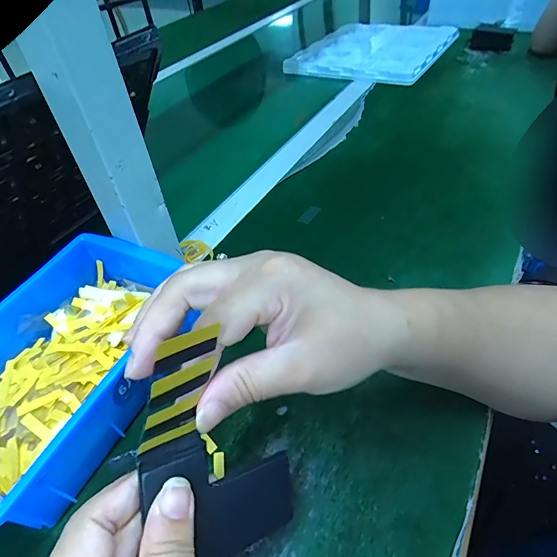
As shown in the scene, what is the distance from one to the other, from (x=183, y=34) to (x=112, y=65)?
3.897 feet

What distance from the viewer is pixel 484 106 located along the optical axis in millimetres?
648

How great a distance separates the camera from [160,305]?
17.1cm

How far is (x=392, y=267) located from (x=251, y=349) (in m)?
0.245

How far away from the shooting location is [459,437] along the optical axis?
26.7cm

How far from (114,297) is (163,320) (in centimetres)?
18.4

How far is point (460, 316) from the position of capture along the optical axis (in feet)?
0.694

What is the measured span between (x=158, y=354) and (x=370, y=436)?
0.626 ft

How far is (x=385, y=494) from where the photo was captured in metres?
0.244

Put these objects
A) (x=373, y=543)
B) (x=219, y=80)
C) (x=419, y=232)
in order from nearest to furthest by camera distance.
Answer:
(x=373, y=543), (x=419, y=232), (x=219, y=80)

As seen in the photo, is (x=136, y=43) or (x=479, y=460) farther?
(x=136, y=43)

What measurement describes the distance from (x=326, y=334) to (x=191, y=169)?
190.2cm

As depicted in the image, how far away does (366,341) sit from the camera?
172 mm

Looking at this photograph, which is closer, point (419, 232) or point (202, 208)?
point (419, 232)

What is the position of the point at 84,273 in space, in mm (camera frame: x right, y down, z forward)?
(-183, -5, 358)

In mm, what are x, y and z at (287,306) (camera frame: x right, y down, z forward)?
(4, 12, 161)

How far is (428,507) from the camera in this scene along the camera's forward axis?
0.779 ft

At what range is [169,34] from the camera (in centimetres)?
122.8

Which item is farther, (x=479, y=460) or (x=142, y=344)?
(x=479, y=460)

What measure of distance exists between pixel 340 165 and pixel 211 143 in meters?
1.422

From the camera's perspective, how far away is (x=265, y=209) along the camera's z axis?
464mm

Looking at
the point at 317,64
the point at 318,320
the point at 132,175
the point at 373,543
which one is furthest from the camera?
the point at 317,64

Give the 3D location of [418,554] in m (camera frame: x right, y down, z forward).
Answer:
(0.081, 0.161, 0.221)
